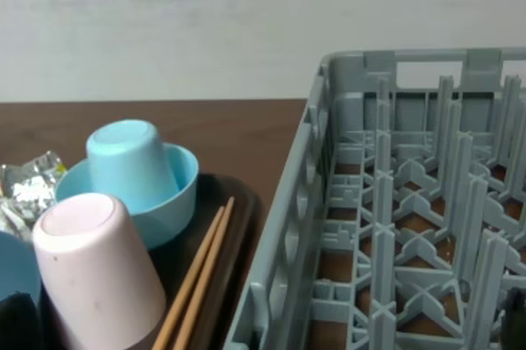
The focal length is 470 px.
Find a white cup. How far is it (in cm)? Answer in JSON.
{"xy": [100, 278], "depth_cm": 26.9}
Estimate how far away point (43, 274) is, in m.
0.27
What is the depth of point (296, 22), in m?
0.57
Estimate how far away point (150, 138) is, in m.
0.36
